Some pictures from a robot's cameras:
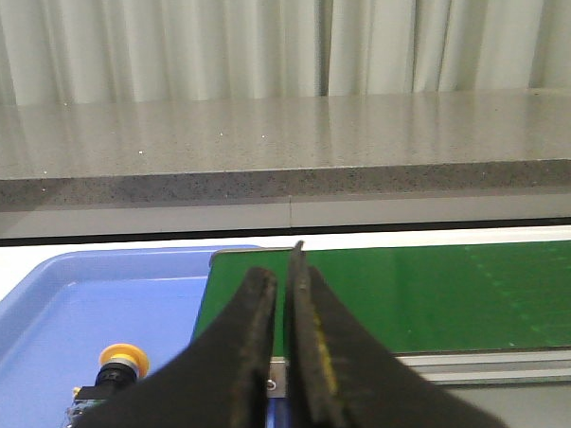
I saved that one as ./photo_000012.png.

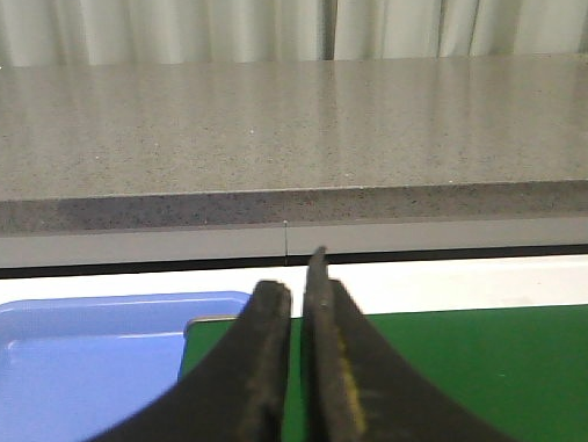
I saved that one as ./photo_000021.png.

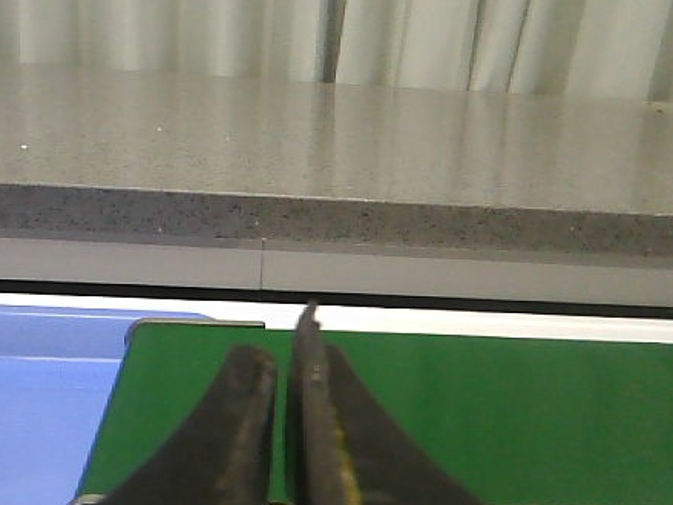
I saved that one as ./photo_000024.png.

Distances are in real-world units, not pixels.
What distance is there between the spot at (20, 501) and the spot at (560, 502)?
26.5 cm
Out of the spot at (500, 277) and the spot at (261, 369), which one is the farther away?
the spot at (500, 277)
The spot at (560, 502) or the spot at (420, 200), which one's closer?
the spot at (560, 502)
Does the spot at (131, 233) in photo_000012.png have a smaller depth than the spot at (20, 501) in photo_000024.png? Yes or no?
no
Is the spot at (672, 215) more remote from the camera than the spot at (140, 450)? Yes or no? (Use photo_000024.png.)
yes
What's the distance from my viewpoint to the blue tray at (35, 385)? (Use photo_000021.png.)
49.0 cm
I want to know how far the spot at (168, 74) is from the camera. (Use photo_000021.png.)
108.6 cm
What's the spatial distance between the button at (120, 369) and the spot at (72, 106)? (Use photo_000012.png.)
101.9 cm
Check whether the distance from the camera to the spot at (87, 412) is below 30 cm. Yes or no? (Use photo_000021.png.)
no
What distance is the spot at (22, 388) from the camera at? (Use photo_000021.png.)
48.8 cm
